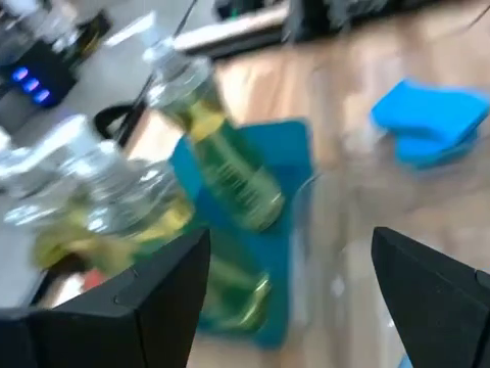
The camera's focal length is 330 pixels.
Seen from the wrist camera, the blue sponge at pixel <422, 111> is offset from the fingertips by 158 mm to the right.
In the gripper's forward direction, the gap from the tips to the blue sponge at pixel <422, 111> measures 269 mm.
